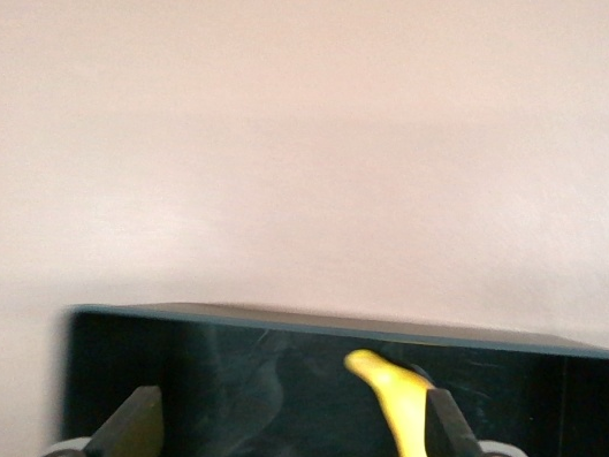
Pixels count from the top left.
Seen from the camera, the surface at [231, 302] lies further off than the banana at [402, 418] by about 5.8 cm.
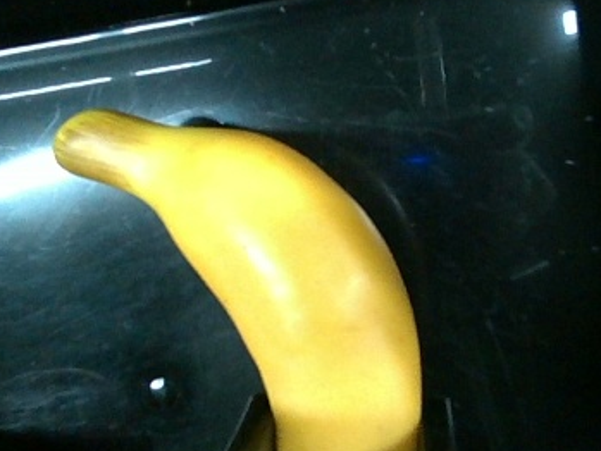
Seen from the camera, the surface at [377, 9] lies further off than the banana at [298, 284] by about 4.0 cm.
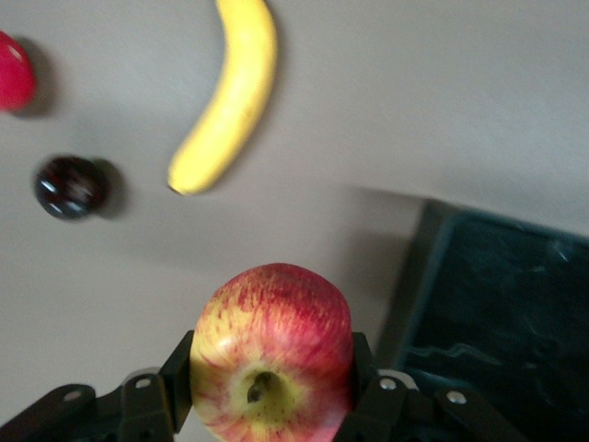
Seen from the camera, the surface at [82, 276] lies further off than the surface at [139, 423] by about 30.2 cm.
